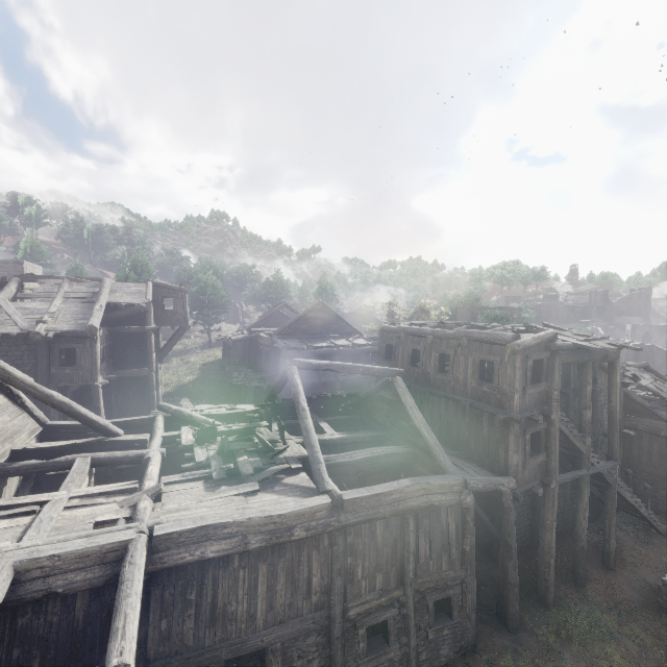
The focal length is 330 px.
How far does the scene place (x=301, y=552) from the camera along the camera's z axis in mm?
8812

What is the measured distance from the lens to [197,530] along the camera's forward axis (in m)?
7.75

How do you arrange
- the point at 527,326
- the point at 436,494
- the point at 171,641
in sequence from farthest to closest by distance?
the point at 527,326
the point at 436,494
the point at 171,641

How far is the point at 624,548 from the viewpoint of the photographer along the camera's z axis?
16953 mm

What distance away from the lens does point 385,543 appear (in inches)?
385

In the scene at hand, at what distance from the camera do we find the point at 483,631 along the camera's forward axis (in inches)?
475

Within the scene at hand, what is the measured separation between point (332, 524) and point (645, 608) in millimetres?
14798

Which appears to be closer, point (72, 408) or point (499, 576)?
point (72, 408)

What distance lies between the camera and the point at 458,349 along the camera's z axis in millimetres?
14883

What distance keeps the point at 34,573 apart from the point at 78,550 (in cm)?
76

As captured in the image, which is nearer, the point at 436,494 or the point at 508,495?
the point at 436,494

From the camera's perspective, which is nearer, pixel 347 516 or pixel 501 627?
pixel 347 516

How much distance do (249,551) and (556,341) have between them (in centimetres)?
1299

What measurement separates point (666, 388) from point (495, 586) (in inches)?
745

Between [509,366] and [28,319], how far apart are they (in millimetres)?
22788

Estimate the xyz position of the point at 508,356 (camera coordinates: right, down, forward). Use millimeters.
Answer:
(6617, 889, 12641)

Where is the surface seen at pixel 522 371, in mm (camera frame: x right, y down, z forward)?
(7178, 1444, 12656)

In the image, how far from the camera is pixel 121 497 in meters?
9.08

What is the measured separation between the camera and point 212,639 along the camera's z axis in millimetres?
7914

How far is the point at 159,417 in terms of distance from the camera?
14.9m

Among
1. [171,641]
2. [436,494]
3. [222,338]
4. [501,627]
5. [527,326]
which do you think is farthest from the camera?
[222,338]

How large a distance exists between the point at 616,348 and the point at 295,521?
1359 cm

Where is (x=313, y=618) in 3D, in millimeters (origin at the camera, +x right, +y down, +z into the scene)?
(-539, 7565, 8852)
